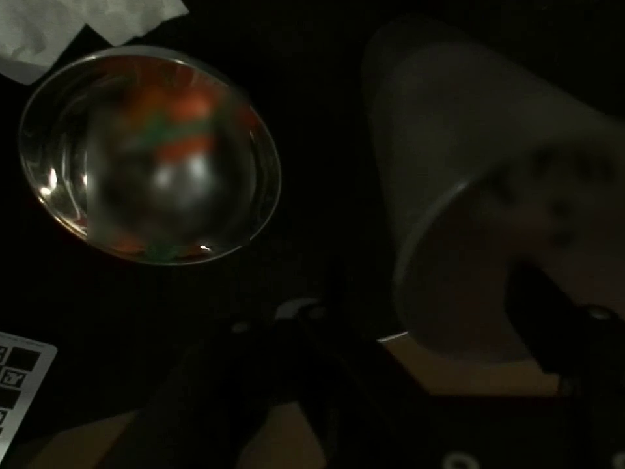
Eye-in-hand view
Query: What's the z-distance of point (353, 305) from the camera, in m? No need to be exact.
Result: 0.41 metres
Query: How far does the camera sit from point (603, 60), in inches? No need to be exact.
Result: 11 inches
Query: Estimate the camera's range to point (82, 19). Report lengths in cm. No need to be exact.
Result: 25 centimetres
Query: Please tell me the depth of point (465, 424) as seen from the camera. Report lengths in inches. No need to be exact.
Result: 3 inches
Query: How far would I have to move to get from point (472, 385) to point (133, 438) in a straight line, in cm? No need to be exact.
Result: 37 centimetres
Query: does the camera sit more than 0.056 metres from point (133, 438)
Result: Yes
